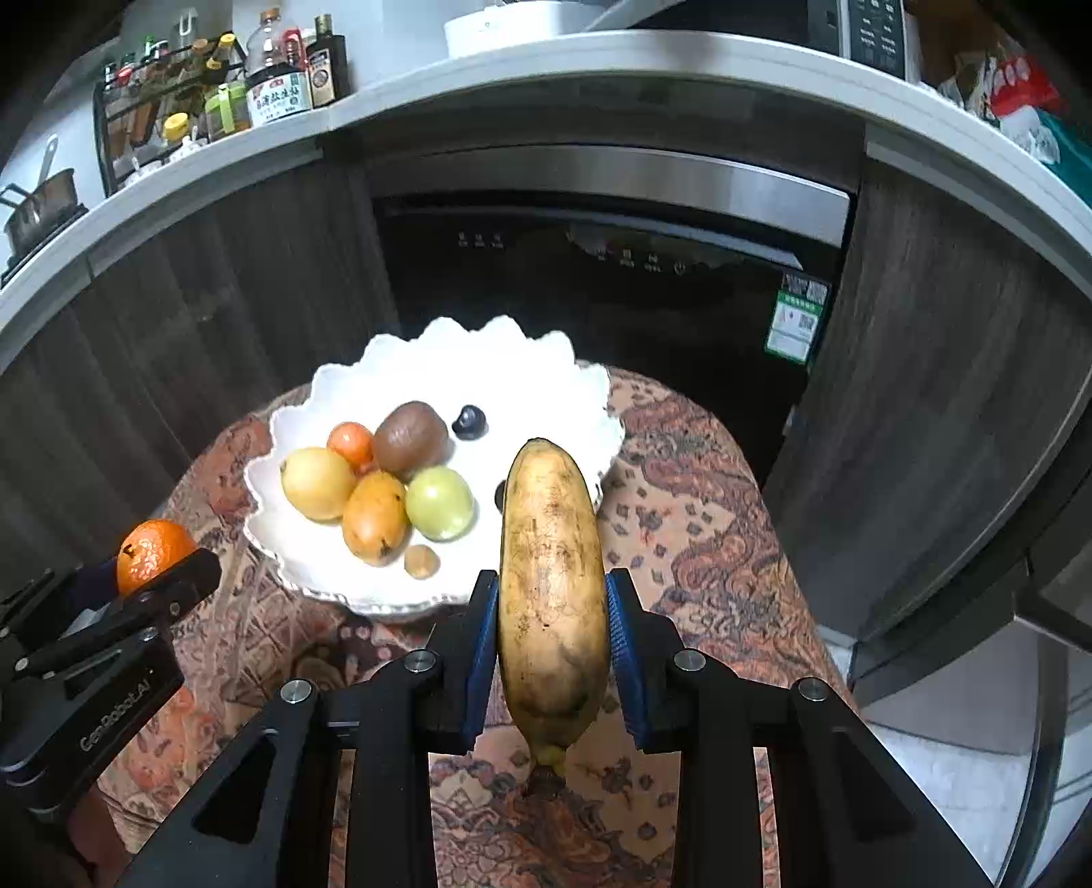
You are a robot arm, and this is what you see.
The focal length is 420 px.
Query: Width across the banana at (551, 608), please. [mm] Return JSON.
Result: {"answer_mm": 28}
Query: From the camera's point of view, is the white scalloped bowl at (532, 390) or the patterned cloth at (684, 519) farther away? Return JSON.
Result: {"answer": "white scalloped bowl"}
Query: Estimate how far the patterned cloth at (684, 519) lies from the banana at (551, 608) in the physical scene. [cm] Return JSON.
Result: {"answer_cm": 21.7}
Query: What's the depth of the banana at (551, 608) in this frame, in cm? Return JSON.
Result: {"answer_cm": 10.1}
